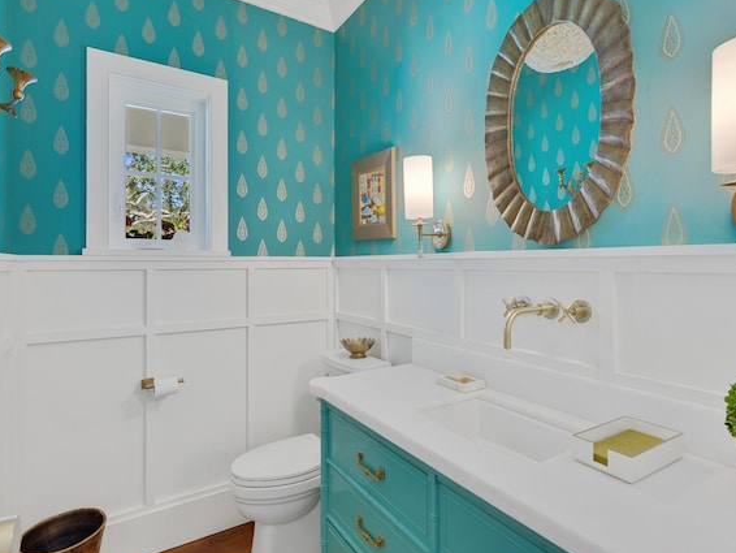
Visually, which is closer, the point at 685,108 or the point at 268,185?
the point at 685,108

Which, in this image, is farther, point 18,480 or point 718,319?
point 18,480

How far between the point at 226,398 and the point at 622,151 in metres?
2.05

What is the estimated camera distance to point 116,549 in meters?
1.94

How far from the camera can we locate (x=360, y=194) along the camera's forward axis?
2.33m

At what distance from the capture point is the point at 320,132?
102 inches

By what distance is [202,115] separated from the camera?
2286mm

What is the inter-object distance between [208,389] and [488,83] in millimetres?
1913

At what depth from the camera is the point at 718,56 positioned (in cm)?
87

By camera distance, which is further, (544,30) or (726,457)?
(544,30)

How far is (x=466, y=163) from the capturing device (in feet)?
5.59

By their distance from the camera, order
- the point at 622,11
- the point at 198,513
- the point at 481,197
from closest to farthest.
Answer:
the point at 622,11 < the point at 481,197 < the point at 198,513

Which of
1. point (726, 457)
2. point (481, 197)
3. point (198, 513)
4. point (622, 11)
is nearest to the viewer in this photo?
point (726, 457)

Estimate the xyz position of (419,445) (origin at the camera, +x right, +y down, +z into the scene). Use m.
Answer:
(0.13, 0.41, 1.05)

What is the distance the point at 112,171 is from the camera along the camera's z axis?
2005mm

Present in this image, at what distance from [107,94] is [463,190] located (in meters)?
1.66

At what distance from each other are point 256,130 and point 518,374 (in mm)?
1848

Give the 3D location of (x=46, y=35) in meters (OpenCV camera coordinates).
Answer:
(-1.39, -1.04, 1.86)

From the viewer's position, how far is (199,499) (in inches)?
84.5

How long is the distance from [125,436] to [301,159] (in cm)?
169

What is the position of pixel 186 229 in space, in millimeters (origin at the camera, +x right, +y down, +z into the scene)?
(-959, -247, 2277)

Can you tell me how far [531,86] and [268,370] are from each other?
1855 mm

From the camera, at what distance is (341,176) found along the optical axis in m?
2.56
